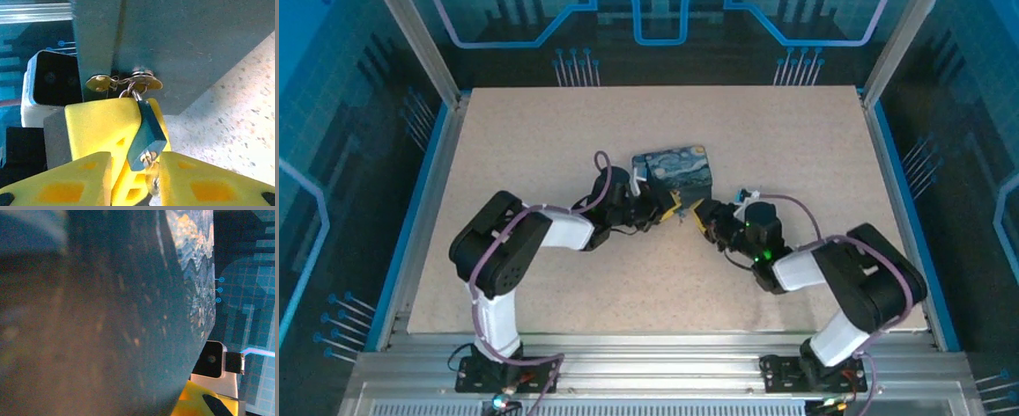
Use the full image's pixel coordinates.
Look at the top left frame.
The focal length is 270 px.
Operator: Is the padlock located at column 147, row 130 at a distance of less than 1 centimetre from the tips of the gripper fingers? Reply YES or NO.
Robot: NO
